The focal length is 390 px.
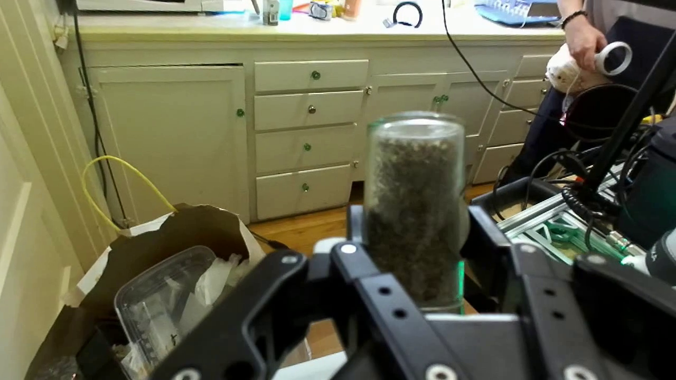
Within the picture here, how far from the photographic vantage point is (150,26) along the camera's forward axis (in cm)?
125.8

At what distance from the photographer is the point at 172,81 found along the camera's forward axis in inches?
51.97

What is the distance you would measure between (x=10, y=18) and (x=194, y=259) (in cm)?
88.3

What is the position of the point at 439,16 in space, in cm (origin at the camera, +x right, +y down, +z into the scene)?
(45.6, -80.6, 178.7)

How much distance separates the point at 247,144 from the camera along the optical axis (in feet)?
5.165

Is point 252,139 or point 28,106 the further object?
point 252,139

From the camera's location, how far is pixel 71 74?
1208mm

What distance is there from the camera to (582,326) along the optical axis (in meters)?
0.085

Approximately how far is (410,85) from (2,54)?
134.9 centimetres

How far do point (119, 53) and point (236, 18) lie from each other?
423mm

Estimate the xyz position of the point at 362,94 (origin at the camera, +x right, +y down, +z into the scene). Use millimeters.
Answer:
(91, -404, 1611)

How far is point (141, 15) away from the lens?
1323 millimetres

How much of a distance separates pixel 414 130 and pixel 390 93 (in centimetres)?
156.9

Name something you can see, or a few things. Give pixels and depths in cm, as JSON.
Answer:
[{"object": "spice bottle", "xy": [415, 174], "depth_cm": 15.0}]

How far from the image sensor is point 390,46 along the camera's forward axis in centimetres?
152.0

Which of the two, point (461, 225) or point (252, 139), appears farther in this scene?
point (252, 139)

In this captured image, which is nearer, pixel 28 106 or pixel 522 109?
pixel 28 106

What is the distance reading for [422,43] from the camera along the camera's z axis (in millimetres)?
1560
